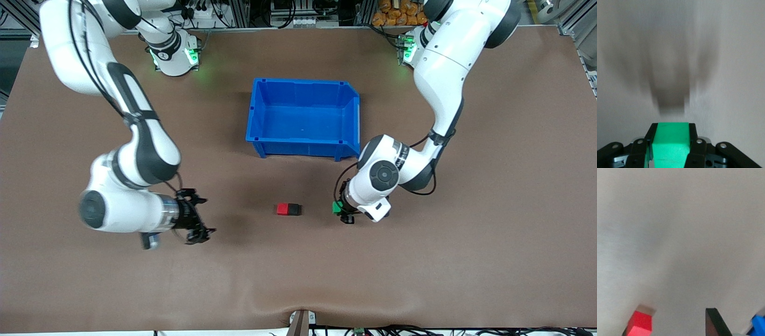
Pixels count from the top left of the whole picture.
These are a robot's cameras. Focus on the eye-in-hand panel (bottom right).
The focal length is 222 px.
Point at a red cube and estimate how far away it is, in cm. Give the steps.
Pixel: (640, 325)
Opposite edges: (628, 324), (651, 330)
Size in pixels = sqrt((651 - 628)^2 + (330 - 324)^2) = 24 px
Real size ≈ 4.4 cm
Distance from the camera = focal length * real size / size in pixels = 222 * 4.4 / 24 = 40.7 cm
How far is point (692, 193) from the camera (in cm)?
30.6
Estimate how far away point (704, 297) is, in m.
0.392
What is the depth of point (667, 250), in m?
0.347
